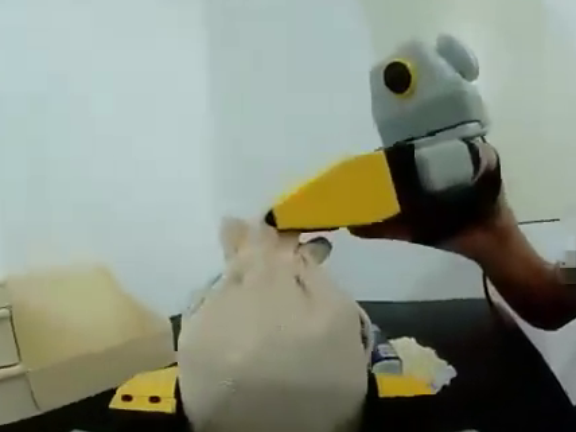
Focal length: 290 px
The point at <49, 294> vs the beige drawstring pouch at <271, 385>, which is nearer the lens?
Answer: the beige drawstring pouch at <271, 385>
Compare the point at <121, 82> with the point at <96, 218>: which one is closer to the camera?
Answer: the point at <96, 218>
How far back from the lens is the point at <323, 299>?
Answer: roughly 8.8 centimeters
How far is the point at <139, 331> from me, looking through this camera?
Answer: roughly 36.1 centimeters
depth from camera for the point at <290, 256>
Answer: roughly 9.4 centimeters
